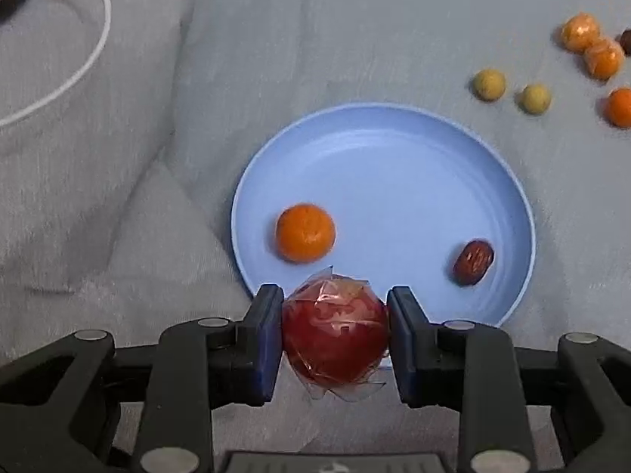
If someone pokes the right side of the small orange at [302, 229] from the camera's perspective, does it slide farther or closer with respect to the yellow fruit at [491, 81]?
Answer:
Farther.
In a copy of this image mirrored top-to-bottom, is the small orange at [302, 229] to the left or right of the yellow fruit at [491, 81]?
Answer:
Left.
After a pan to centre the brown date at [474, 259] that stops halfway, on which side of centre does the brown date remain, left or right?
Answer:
Right.
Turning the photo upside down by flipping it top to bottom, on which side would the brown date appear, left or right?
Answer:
Right.
